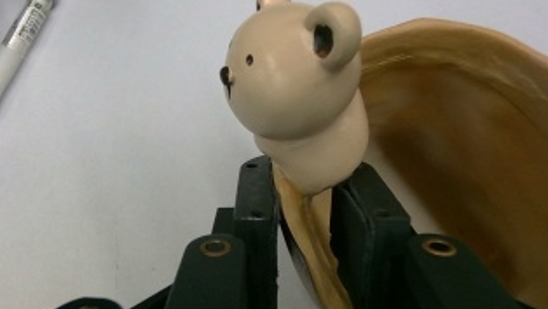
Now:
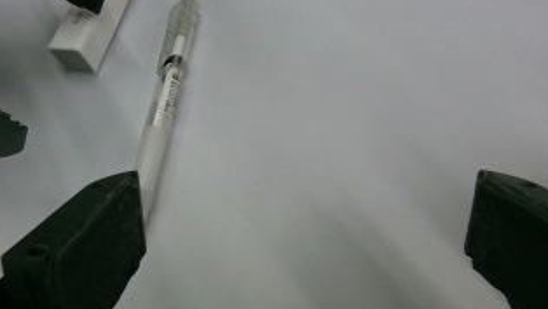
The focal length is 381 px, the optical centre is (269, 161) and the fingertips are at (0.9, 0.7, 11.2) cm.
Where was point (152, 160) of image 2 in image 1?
out of view
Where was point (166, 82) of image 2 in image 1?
[28, 10]
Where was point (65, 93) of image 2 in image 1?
out of view
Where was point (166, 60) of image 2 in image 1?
out of view
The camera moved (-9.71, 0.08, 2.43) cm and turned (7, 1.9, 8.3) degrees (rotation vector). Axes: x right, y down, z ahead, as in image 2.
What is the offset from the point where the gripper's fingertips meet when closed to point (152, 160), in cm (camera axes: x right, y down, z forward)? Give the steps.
Match in image 1: out of view, so can't triangulate
Depth by eye ≈ 16.8 cm
Right of the camera = (x − centre x) × depth ÷ focal length = (152 − 269) × 16.8 ÷ 381 = -5.2 cm
Down from the camera = (y − centre y) × depth ÷ focal length = (160 − 161) × 16.8 ÷ 381 = 0.0 cm
From the fingertips = (right, down, depth) − fingertips = (-5.2, 0.0, 16.8) − (0.9, 0.7, 11.2) = (-6.1, -0.7, 5.6) cm
Is that point where the fingertips would close? no
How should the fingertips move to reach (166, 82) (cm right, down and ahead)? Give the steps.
Match in image 1: (28, 10)
Lens distortion: small
With the camera's turn undone = (28, 10) rotated by (-7, -1.9, -8.3) degrees = (3, 95)
Parallax in x = 3 − 166 = -163 px
Pixels from centre = 3 − 269 = -266 px
Depth = (focal length × move right − pixels from centre × move ahead) ÷ parallax = (381 × (-9.71) − (-266) × 2.43) ÷ (-163) = (-3699.51 − (-646.38)) ÷ (-163) = -3053.13 ÷ (-163) = 18.7 cm
Right of the camera = (x − centre x) × depth ÷ focal length = (166 − 269) × 18.7 ÷ 381 = -5.1 cm
Down from the camera = (y − centre y) × depth ÷ focal length = (82 − 161) × 18.7 ÷ 381 = -3.9 cm
From the fingertips = (right, down, depth) − fingertips = (-5.1, -3.9, 18.7) − (0.9, 0.7, 11.2) = (-6.0, -4.6, 7.5) cm
Is that point where the fingertips would close? no
